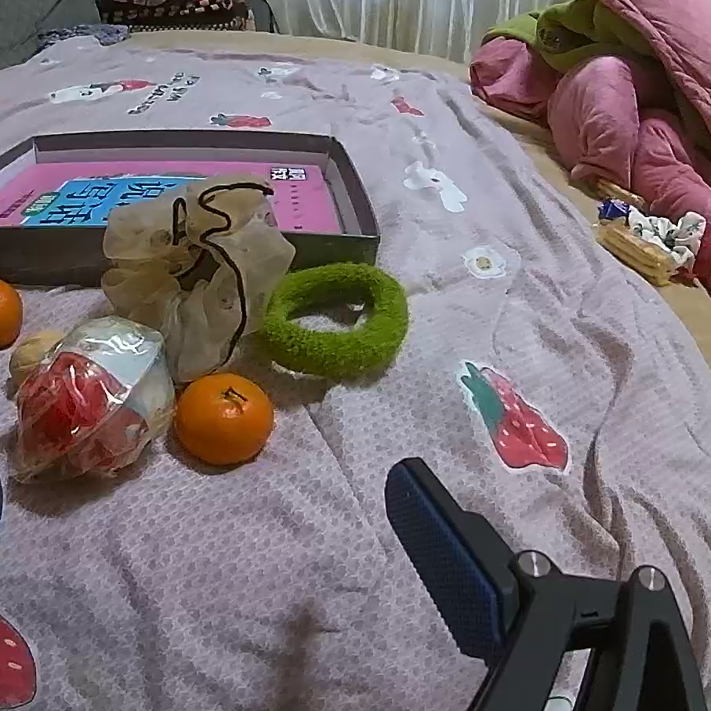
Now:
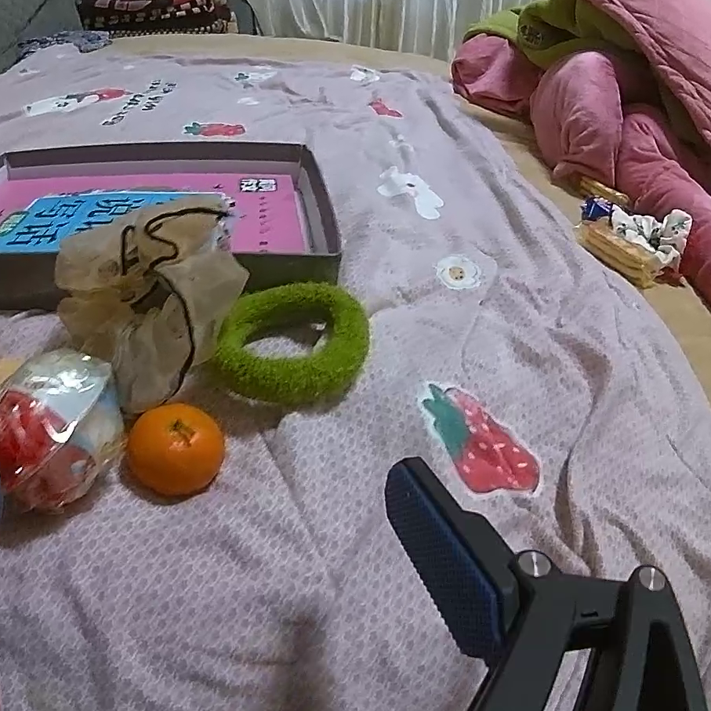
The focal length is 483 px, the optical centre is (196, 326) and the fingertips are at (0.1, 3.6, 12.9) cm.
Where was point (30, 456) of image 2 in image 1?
[86, 417]
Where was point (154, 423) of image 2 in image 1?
[204, 392]
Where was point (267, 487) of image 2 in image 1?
[315, 456]
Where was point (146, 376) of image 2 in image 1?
[195, 346]
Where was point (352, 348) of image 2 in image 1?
[393, 325]
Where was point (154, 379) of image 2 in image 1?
[204, 349]
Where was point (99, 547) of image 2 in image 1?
[149, 515]
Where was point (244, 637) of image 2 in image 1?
[297, 605]
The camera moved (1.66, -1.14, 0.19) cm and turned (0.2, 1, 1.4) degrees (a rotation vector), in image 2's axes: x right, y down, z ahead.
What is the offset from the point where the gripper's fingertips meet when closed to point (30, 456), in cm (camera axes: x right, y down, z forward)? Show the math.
Same point in image 1: (86, 417)
Lens distortion: too large to triangulate
Depth by eye: about 14.2 cm
Right of the camera: about -5.2 cm
Down from the camera: about 4.1 cm
Offset = (right, down, depth) - fingertips = (-5.2, 4.1, 14.2) - (0.1, 3.6, 12.9) = (-5.3, 0.5, 1.3) cm
Would the fingertips close on that exact spot? no
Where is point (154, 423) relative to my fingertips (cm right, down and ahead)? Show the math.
Same point in image 1: (204, 392)
Lens distortion: small
With the camera's turn undone = (204, 392) rotated by (-0.2, -1, -1.4) degrees = (197, 394)
Shift in x = 197 - 154 = 43 px
Pixels from centre = 197 - 196 = 1 px
Depth = (focal length * move right - pixels from centre * move ahead) / shift = (483 * 1.66 - 1 * 0.19) / 43 = (801.78 - 0.19) / 43 = 801.59 / 43 = 18.6 cm
Right of the camera = (x - centre x) * depth / focal length = (154 - 196) * 18.6 / 483 = -1.6 cm
Down from the camera = (y - centre y) * depth / focal length = (423 - 326) * 18.6 / 483 = 3.7 cm
Offset = (right, down, depth) - fingertips = (-1.6, 3.7, 18.6) - (0.1, 3.6, 12.9) = (-1.7, 0.1, 5.7) cm
Would the fingertips close on that exact spot? no
